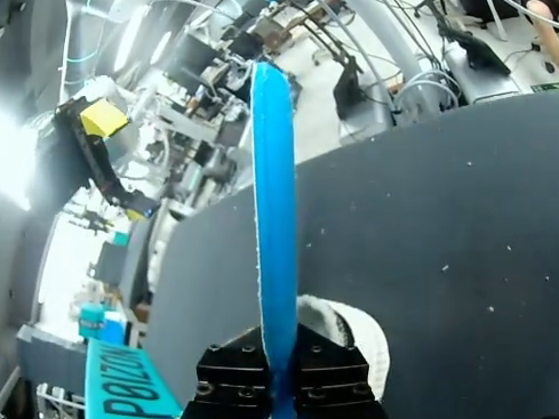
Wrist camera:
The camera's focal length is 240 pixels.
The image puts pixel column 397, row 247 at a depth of 150 millimeters.
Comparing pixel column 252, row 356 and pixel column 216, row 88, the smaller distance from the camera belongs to pixel column 252, row 356.
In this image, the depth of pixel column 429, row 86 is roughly 720 millimeters.
